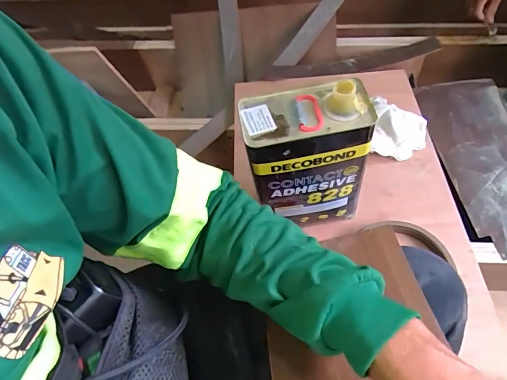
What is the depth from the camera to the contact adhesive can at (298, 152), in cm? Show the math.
Opposite edges: (308, 86), (308, 224)
Physical size parallel to the image plane ≈ 20.6 cm
Size in the image = 224 − 86 = 138 px
Focal length ≈ 350 px
Depth = focal length × physical size / size in the image = 350 × 20.6 / 138 = 52.2 cm
